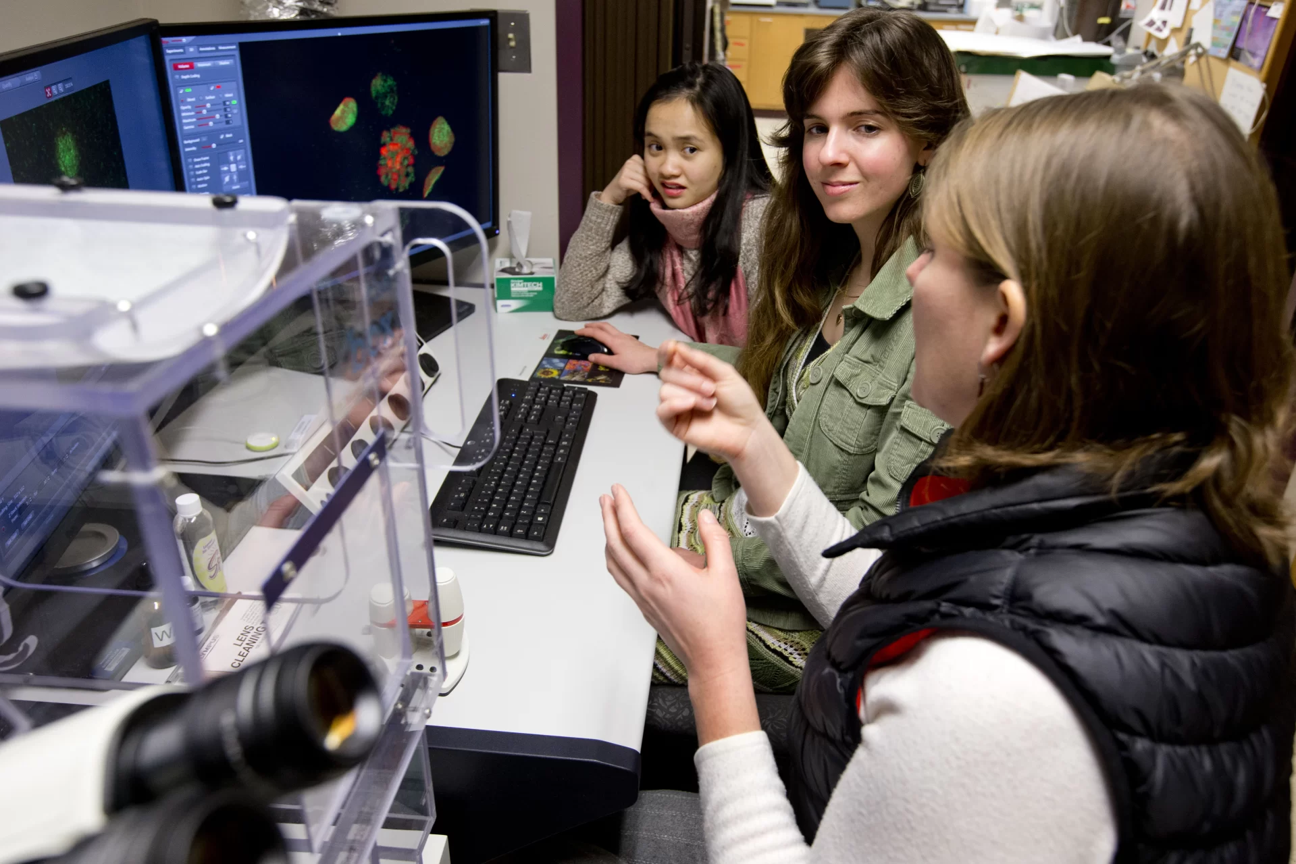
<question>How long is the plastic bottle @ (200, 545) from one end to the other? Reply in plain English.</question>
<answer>I'd put the plastic bottle @ (200, 545) at 13 cm.</answer>
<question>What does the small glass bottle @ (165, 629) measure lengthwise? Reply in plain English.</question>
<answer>11 cm.</answer>
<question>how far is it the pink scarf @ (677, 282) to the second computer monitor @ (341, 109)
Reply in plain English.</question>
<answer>The distance is about 75 cm.</answer>
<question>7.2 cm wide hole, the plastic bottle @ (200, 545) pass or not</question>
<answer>Yes.</answer>
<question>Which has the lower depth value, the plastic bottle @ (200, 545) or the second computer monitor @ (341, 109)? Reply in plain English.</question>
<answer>Should be the plastic bottle.</answer>
